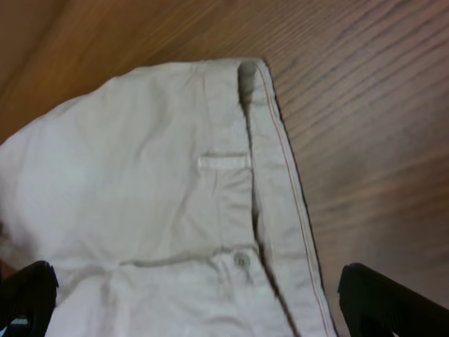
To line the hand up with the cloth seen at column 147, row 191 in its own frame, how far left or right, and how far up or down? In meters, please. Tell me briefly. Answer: Shift 0.063 metres left and 0.110 metres down.
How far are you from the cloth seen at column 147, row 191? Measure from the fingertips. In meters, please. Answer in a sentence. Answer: The straight-line distance between the gripper tips and the cloth seen at column 147, row 191 is 0.284 metres.
